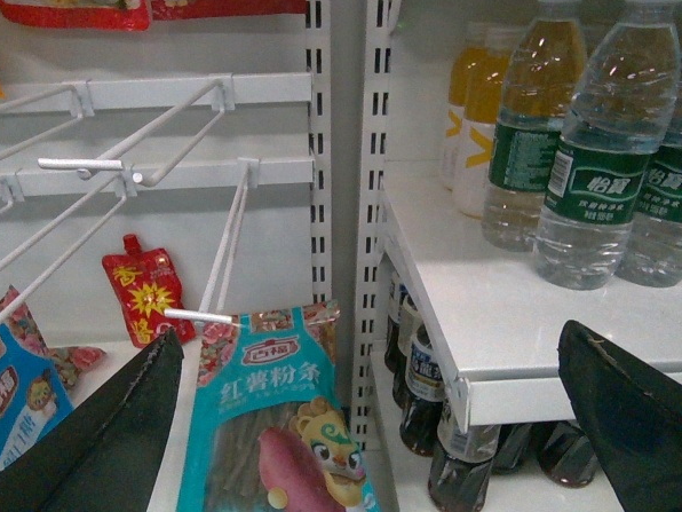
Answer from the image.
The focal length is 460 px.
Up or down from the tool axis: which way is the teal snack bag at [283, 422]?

down

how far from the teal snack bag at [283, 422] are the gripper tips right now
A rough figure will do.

17 in

